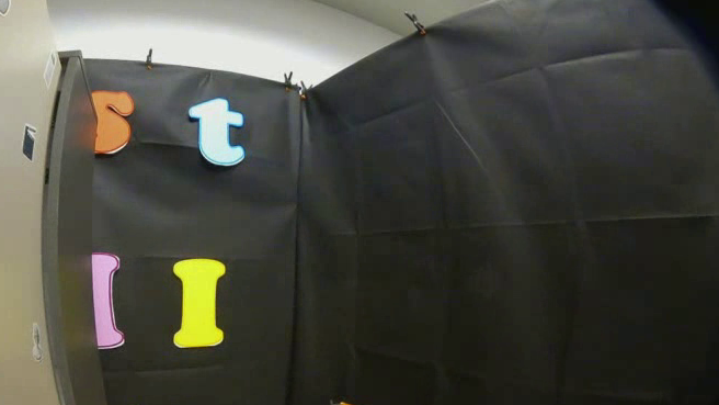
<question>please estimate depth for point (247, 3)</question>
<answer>17 inches.</answer>
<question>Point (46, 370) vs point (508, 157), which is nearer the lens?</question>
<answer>Point (46, 370).</answer>
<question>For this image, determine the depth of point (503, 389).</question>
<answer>6 inches.</answer>
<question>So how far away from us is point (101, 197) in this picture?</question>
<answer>8 inches.</answer>
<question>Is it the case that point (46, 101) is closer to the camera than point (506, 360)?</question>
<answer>Yes.</answer>
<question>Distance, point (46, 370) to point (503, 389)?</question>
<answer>8 inches.</answer>
